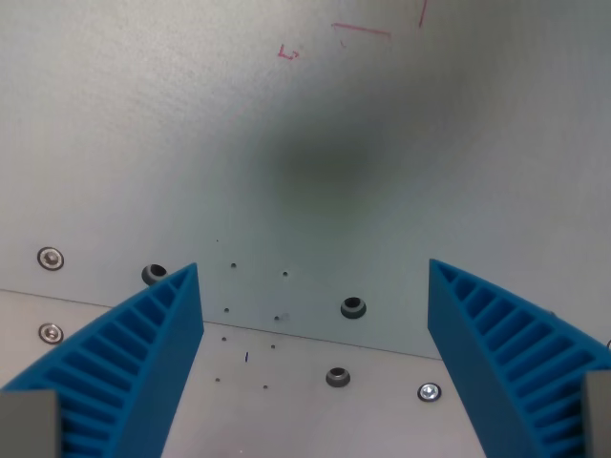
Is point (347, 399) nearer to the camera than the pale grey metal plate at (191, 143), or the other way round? the pale grey metal plate at (191, 143)
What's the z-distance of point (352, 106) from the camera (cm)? 35.4cm
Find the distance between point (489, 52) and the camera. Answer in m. 0.342m
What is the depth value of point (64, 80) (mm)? 348mm
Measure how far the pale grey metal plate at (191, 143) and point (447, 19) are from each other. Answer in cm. 16.8cm
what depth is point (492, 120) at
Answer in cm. 35.8cm
